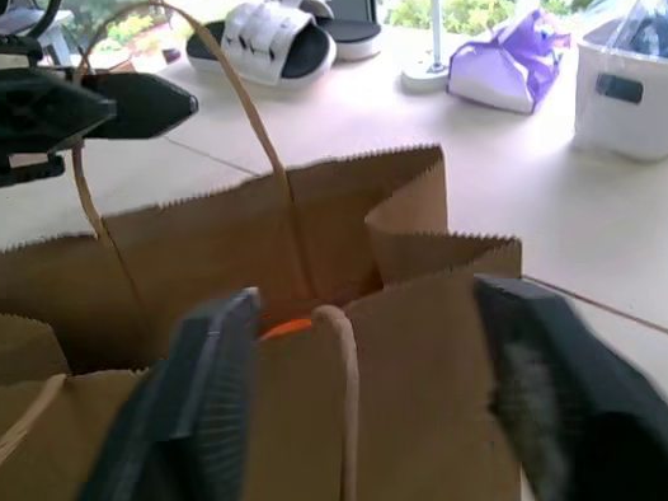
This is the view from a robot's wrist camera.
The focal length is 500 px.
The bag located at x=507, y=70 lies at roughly 47.1 cm from the camera.
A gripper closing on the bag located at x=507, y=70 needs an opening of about 9.6 cm.
